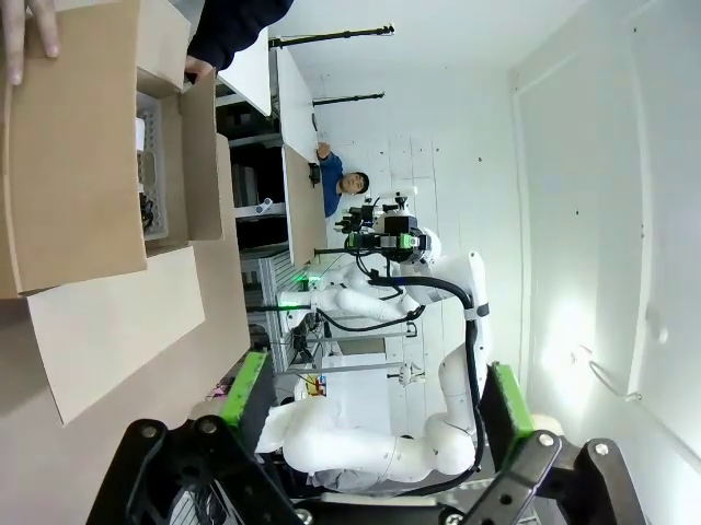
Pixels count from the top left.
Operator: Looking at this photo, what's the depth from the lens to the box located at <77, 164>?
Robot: Its depth is about 0.27 meters.
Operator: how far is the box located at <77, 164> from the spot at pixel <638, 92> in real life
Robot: It's about 2.37 meters.
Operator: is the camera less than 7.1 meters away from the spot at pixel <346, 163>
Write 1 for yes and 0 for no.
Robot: 1
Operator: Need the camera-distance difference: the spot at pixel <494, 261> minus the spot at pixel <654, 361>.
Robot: 1.68 meters behind.
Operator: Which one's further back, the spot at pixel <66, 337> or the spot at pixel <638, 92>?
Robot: The spot at pixel <638, 92> is further away.
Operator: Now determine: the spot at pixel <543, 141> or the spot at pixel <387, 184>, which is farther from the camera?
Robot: the spot at pixel <387, 184>
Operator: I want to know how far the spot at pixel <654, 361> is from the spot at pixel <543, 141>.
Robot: Best guess: 1.86 meters.
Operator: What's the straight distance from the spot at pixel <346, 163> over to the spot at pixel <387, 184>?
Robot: 0.38 meters
